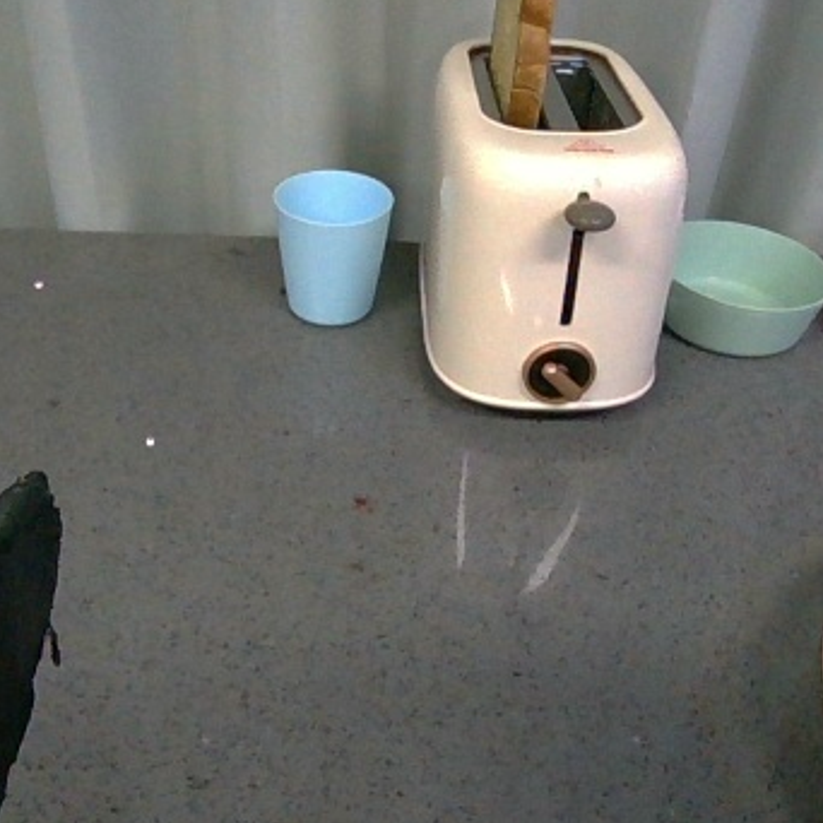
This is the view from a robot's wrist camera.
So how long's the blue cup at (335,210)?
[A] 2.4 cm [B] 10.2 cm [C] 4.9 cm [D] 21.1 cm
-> B
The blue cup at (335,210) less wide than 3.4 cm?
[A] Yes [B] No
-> B
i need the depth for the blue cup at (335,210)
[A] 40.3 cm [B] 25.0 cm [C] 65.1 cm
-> C
